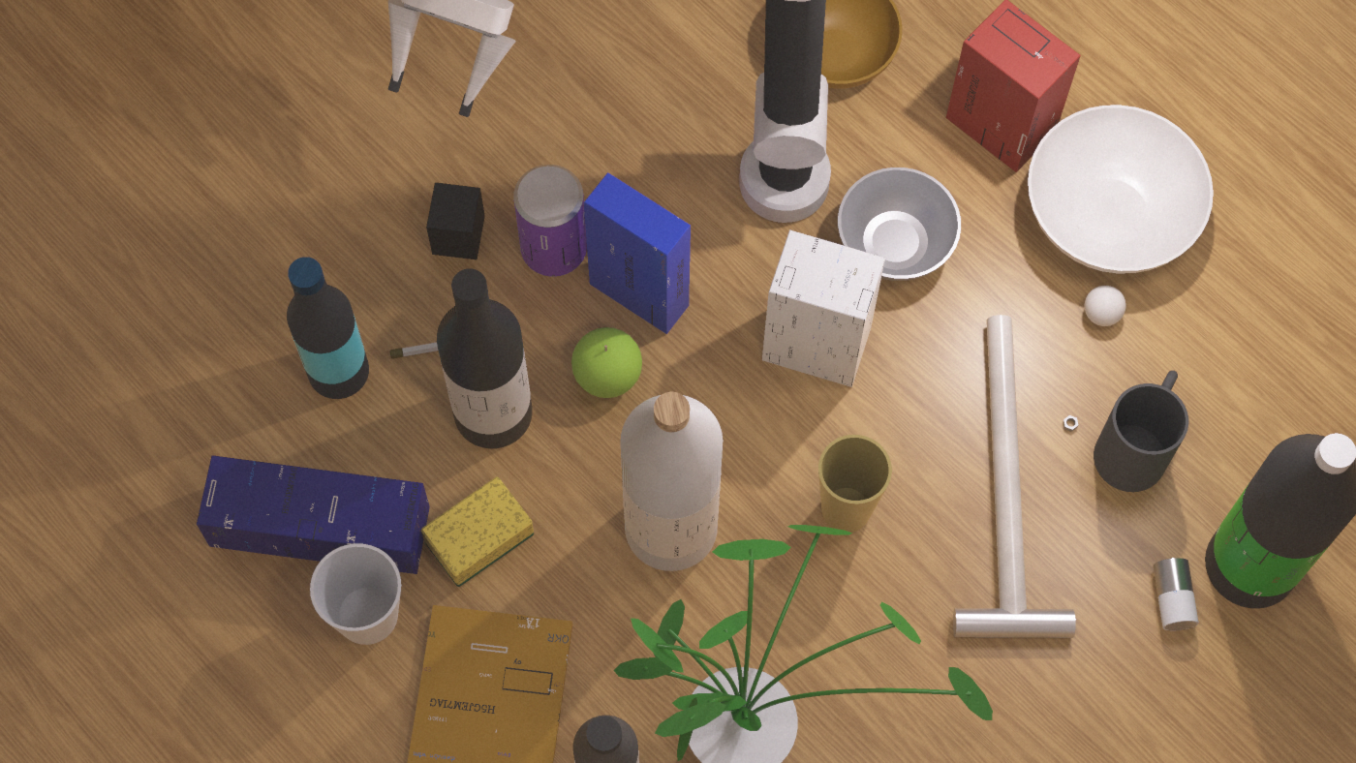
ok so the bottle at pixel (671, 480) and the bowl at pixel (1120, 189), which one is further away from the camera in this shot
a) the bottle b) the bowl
b)

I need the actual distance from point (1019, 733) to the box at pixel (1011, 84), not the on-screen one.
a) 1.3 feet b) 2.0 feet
b)

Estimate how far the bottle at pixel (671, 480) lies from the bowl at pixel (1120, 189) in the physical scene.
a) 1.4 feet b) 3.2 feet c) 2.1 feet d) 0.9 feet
c)

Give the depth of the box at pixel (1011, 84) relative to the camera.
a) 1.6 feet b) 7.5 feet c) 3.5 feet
b)

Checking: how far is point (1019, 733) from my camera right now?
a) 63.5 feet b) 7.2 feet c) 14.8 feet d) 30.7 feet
b)

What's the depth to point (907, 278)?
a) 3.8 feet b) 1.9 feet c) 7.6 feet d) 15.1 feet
c)

